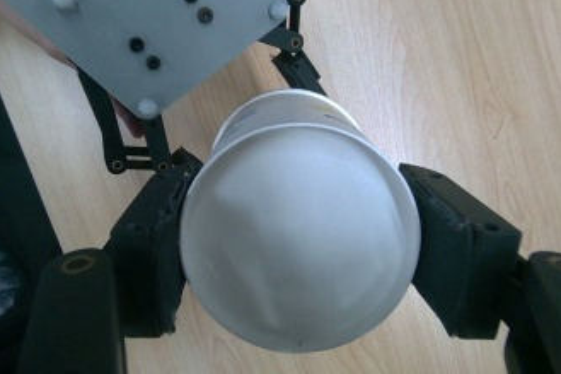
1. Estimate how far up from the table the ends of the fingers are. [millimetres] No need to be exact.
199
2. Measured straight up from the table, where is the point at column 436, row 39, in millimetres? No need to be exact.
0
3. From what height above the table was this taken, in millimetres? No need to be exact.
311
